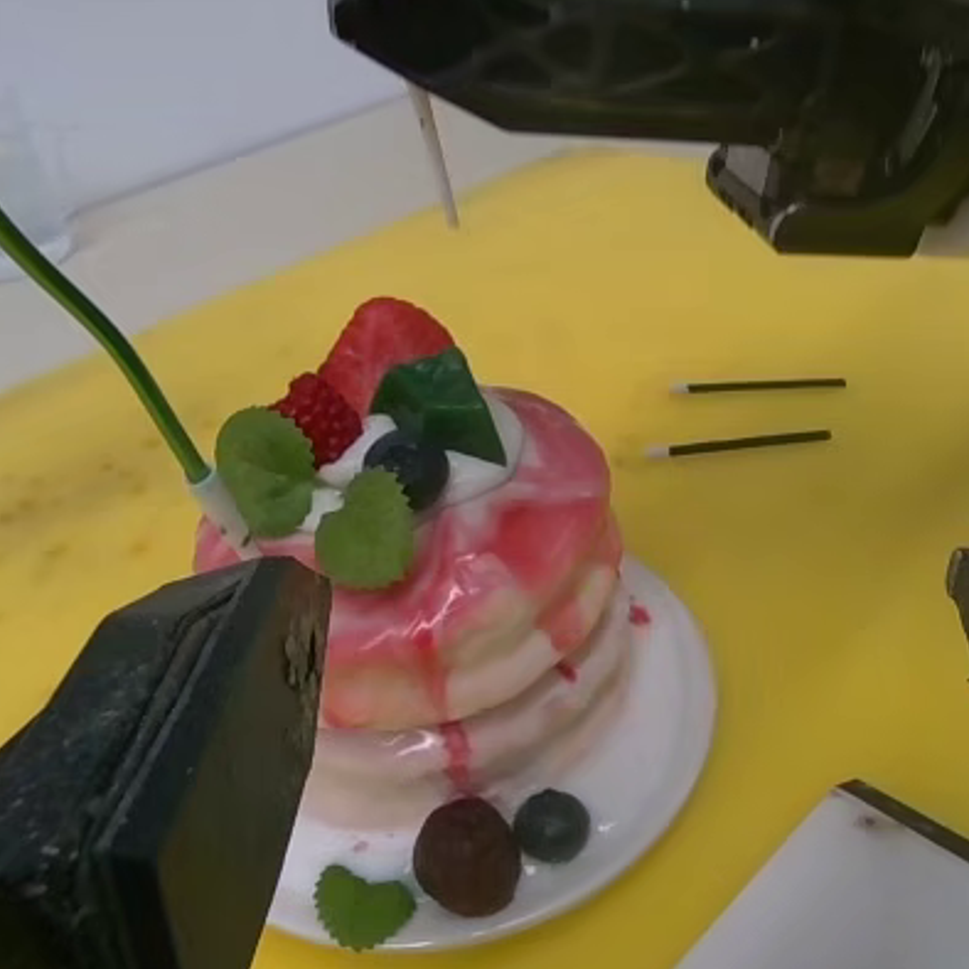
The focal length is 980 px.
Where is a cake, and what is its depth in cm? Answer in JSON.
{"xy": [483, 633], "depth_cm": 17.2}
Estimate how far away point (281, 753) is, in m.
0.081
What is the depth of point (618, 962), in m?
0.184
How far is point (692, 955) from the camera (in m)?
0.180
